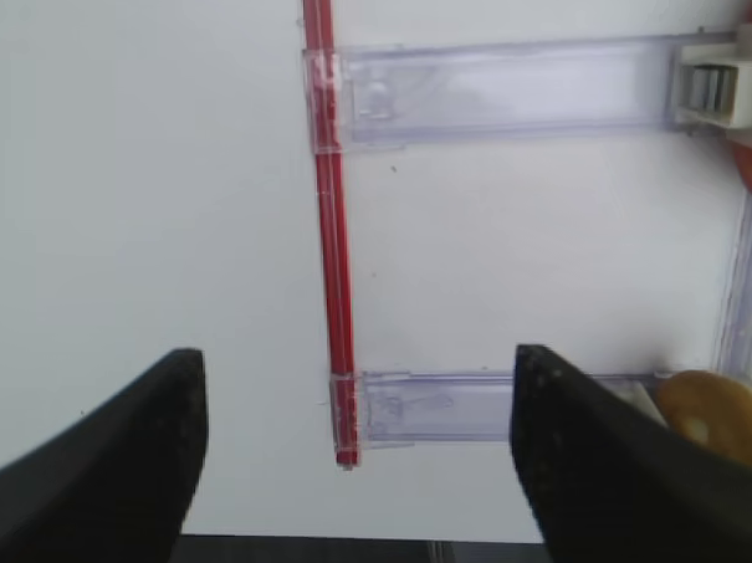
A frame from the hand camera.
The red strip seen at x=313, y=29: how far in front of the fingers, along the direction the hand points? Answer in m. No need to be exact. Tell me briefly.
=> About 0.14 m.
For alignment with the red strip seen at x=313, y=29, would you move the gripper left or right? Tell me briefly.
=> left
How far vertically does the red strip seen at x=313, y=29 sit from the gripper's forward line, in the gripper's own frame? Answer in m. No need to be exact. Tell me briefly.
=> That's 0.06 m up, gripper frame.
